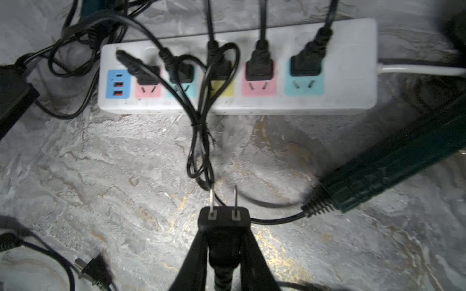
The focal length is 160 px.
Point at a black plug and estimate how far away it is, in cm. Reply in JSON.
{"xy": [259, 66], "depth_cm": 14.7}
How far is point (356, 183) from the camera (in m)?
0.144
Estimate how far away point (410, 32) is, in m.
0.167
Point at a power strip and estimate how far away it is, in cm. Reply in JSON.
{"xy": [340, 92], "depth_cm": 15.0}
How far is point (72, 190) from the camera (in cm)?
24.0
